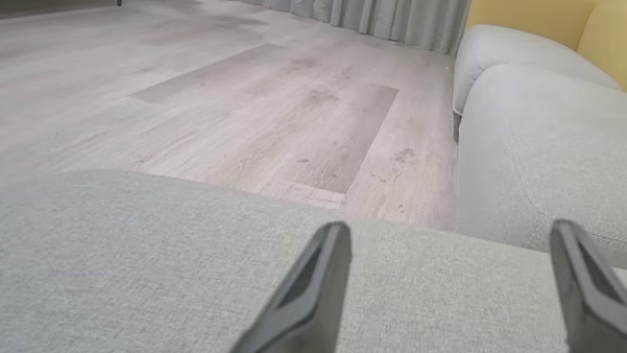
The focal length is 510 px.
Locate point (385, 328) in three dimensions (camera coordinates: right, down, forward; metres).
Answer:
(0.039, 0.084, 0.278)

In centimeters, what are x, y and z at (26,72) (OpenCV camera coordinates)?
(-82.1, -30.3, 173.6)

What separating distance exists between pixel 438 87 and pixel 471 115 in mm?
1310

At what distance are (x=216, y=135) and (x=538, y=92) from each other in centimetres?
87.8

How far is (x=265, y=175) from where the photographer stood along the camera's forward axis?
1.319 meters

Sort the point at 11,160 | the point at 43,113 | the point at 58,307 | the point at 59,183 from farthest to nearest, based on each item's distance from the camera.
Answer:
1. the point at 43,113
2. the point at 11,160
3. the point at 59,183
4. the point at 58,307

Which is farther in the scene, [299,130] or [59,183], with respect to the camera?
[299,130]

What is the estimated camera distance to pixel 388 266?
0.344 metres

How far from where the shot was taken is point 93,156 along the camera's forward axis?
129.0cm

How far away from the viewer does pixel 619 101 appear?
3.738 ft

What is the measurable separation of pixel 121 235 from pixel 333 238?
28.6 centimetres

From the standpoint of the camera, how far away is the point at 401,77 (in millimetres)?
2569

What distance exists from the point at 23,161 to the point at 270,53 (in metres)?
1.458

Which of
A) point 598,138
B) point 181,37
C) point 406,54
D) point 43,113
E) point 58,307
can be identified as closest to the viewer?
point 58,307

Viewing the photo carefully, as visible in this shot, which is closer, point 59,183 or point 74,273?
point 74,273

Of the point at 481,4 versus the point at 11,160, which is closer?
the point at 11,160

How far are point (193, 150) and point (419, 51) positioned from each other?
2346 millimetres

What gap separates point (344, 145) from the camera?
1.590 metres

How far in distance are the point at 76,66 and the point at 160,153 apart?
70.9 cm

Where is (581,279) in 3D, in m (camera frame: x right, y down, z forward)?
(0.044, 0.017, 0.077)

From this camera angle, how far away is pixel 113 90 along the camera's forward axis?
1714 mm

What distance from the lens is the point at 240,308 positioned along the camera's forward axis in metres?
0.288

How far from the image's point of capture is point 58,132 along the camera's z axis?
1.390m
